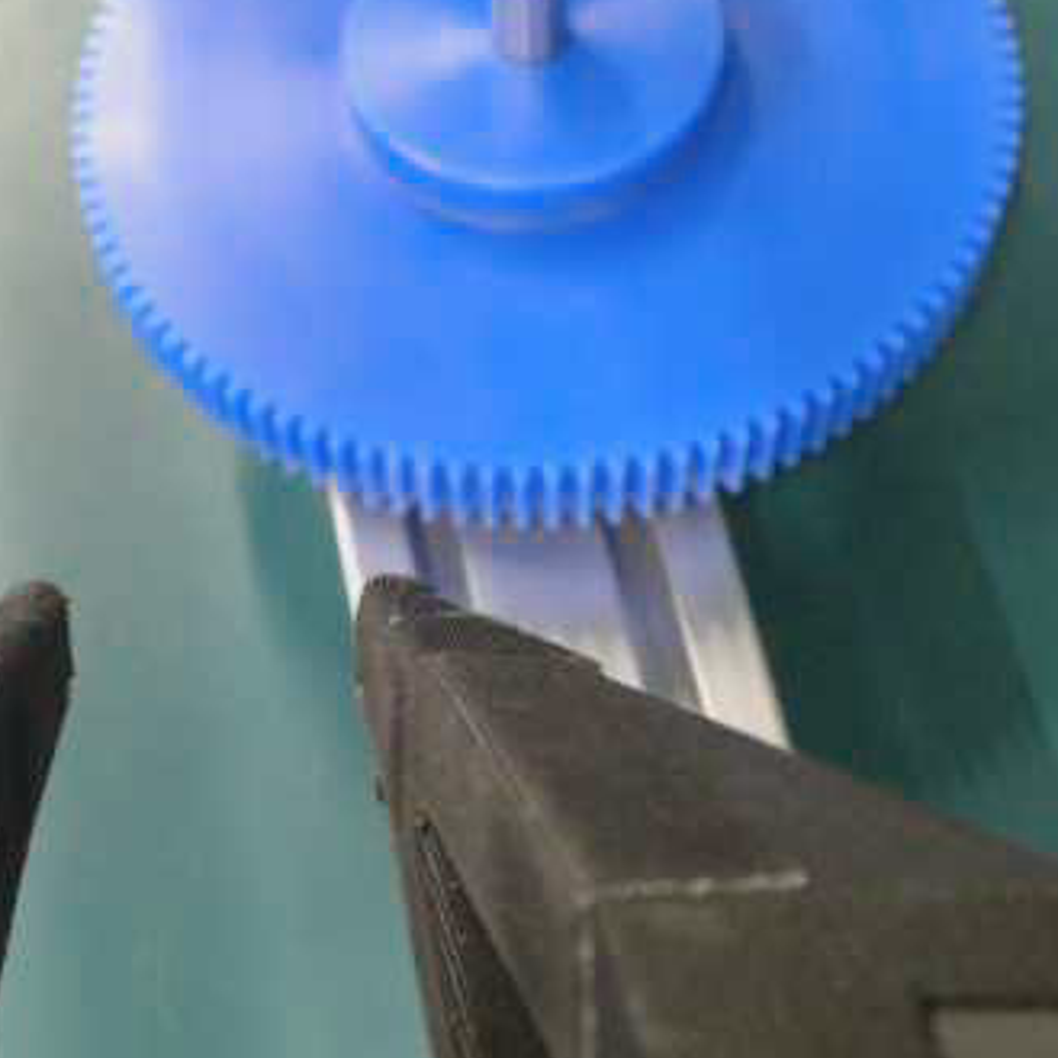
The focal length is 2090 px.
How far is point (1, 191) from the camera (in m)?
0.404
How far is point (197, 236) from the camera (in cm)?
32.8
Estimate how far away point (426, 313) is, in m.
0.316
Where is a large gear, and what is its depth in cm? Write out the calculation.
Position in the image: (596, 284)
Opposite edges: (75, 147), (1017, 147)
Apparent span = 1017 - 75 = 942 px
Real span ≈ 14.6 cm
Distance from the camera = focal length · real span / apparent span = 2090 · 14.6 / 942 = 32.4 cm
